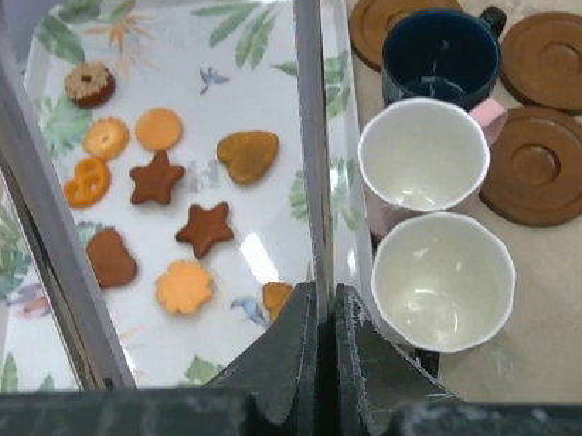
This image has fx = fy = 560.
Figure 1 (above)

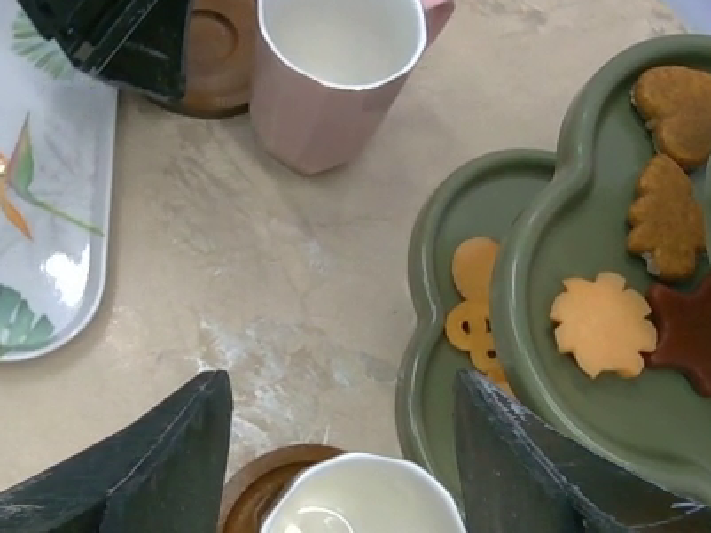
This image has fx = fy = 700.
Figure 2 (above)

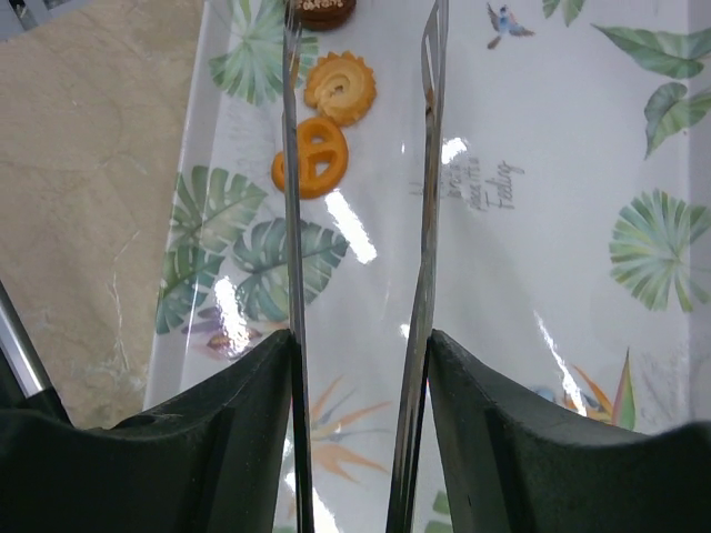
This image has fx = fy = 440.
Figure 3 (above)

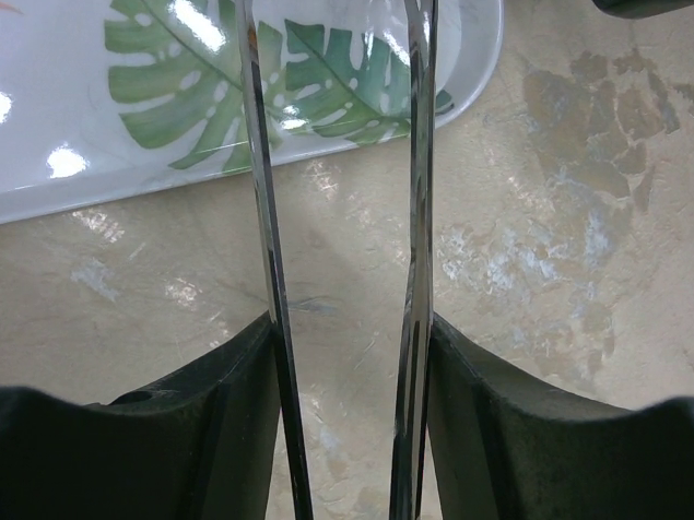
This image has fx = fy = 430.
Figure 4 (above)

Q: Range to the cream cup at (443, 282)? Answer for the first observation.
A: Roughly 0.34 m.
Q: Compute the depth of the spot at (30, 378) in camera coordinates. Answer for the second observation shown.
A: That's 0.36 m.
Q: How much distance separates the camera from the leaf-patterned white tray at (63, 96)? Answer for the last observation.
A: Estimated at 0.16 m.
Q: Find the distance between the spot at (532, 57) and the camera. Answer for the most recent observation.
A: Depth: 0.20 m.
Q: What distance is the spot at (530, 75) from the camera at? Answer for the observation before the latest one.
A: Close to 0.26 m.
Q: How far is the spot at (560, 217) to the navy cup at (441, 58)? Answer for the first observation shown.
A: Straight line: 0.16 m.
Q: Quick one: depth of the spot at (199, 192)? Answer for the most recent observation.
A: It's 0.18 m away.
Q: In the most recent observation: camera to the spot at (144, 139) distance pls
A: It's 0.17 m away.
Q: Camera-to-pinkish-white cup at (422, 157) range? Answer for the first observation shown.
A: Its depth is about 0.38 m.
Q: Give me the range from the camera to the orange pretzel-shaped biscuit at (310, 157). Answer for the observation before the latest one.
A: The orange pretzel-shaped biscuit at (310, 157) sits about 0.24 m away.
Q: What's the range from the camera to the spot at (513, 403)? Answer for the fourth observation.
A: Looks like 0.07 m.
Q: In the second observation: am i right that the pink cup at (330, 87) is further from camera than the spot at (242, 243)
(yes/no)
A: no
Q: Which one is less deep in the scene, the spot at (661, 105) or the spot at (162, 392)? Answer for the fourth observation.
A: The spot at (162, 392) sits closer.
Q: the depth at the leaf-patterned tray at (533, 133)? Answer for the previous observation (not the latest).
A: Maybe 0.26 m.
